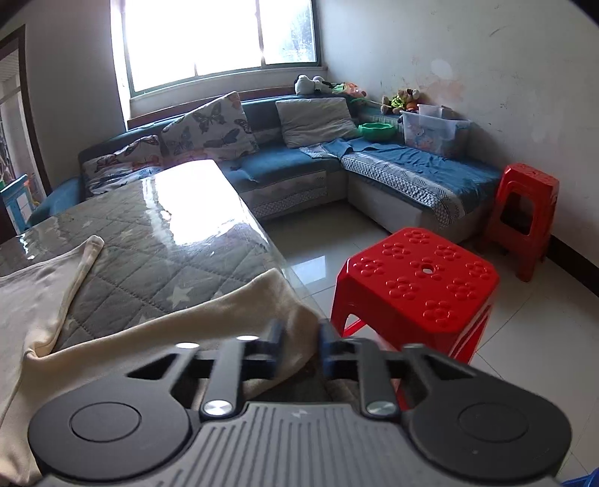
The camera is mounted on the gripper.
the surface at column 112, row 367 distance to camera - 5.7 in.
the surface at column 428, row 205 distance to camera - 42.5 in.
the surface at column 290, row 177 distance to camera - 60.1 in.
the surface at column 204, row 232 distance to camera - 11.3 in.
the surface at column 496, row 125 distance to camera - 46.7 in.
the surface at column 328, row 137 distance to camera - 73.2 in.
